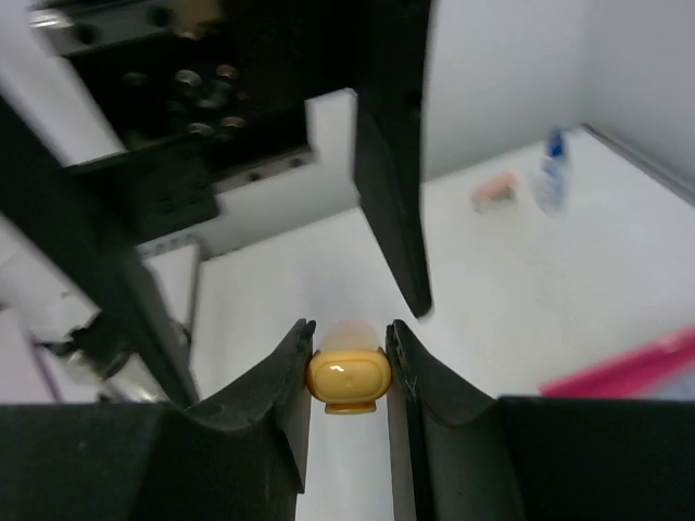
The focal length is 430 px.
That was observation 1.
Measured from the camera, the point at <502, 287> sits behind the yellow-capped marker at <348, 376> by 42.3 cm.
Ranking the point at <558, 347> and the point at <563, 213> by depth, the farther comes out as the point at <563, 213>.
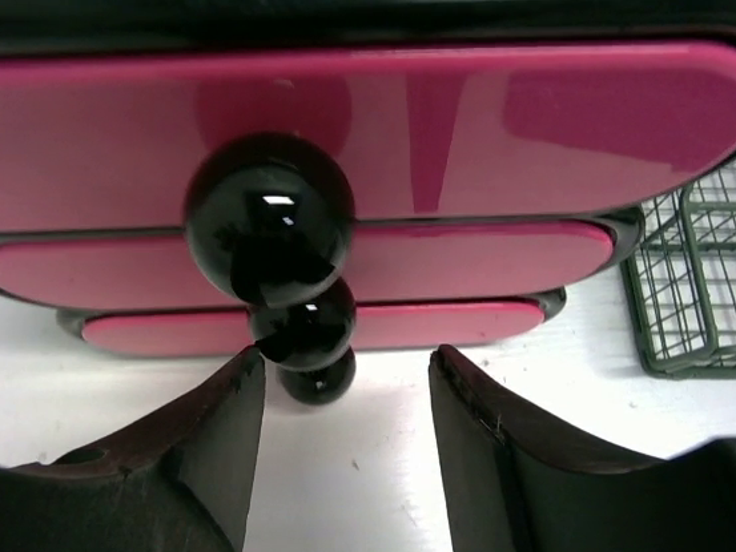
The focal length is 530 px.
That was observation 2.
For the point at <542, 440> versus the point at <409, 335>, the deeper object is the point at <409, 335>.
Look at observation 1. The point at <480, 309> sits 51.6 cm from the camera.
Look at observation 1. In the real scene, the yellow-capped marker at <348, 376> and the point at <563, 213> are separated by 57.4 cm, point to point.
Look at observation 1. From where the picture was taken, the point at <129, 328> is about 13.1 cm away.
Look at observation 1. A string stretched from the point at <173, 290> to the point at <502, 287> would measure 50.7 cm.
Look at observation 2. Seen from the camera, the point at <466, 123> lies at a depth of 9.0 cm.
